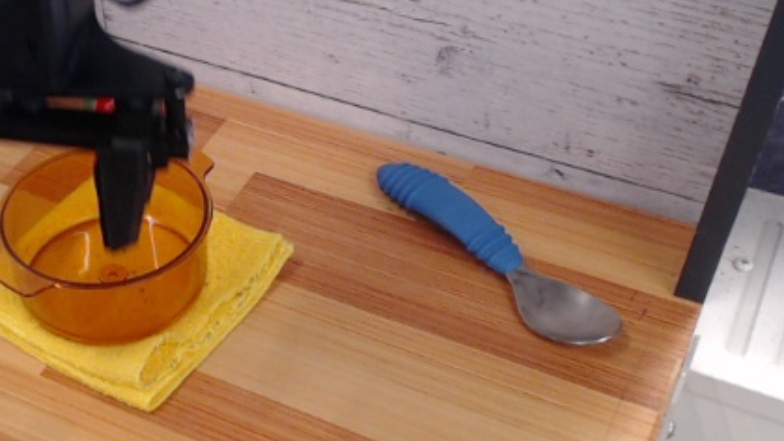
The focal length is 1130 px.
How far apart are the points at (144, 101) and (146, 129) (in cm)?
1.0
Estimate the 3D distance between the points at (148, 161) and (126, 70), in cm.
2.8
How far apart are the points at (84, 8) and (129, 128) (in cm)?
4.1
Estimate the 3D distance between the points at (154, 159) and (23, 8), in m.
0.066
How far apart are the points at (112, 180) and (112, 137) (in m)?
0.013
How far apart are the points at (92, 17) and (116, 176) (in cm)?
5.1
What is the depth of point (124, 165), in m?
0.341
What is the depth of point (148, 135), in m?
0.339
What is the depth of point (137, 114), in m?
0.338
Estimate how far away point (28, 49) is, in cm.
31.8
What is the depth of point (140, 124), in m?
0.340
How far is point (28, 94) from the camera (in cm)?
32.9
